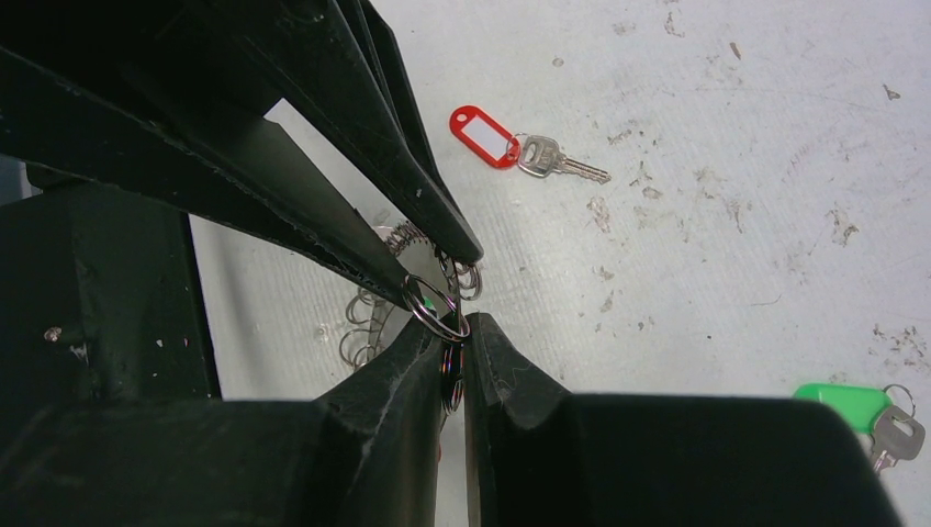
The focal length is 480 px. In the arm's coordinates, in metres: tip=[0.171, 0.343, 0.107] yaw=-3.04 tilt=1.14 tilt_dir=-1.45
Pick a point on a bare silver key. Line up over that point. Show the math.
Bare silver key: pixel (541, 159)
Spot straight below the gripper: (463, 350)
Gap right in the image ≈ 0.045 m
Gap up in the image ≈ 0.109 m
Image right, in the arm's axes = (cos(yaw), sin(yaw)) = (cos(-3.04), sin(-3.04)) = (-0.995, -0.101)
Image up, in the arm's axes = (-sin(yaw), cos(yaw)) = (0.101, -0.995)
Move = gap right · image right + gap up · image up = 0.045 · (-0.995, -0.101) + 0.109 · (0.101, -0.995) = (-0.034, -0.113) m
New position = tip + move = (0.171, 0.343) + (-0.034, -0.113) = (0.137, 0.230) m
Distance to move = √((-0.034)² + (-0.113)²) = 0.118 m
Lined up already (within 0.02 m)? 0.118 ≥ 0.02, so no
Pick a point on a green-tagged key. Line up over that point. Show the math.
Green-tagged key: pixel (854, 401)
Spot straight below the gripper: (463, 350)
Gap right in the image ≈ 0.197 m
Gap up in the image ≈ -0.027 m
Image right, in the arm's axes = (cos(yaw), sin(yaw)) = (cos(-3.04), sin(-3.04)) = (-0.995, -0.101)
Image up, in the arm's axes = (-sin(yaw), cos(yaw)) = (0.101, -0.995)
Move = gap right · image right + gap up · image up = 0.197 · (-0.995, -0.101) + (-0.027) · (0.101, -0.995) = (-0.199, 0.007) m
New position = tip + move = (0.171, 0.343) + (-0.199, 0.007) = (-0.028, 0.350) m
Distance to move = √((-0.199)² + 0.007²) = 0.199 m
Lined up already (within 0.02 m)? 0.199 ≥ 0.02, so no
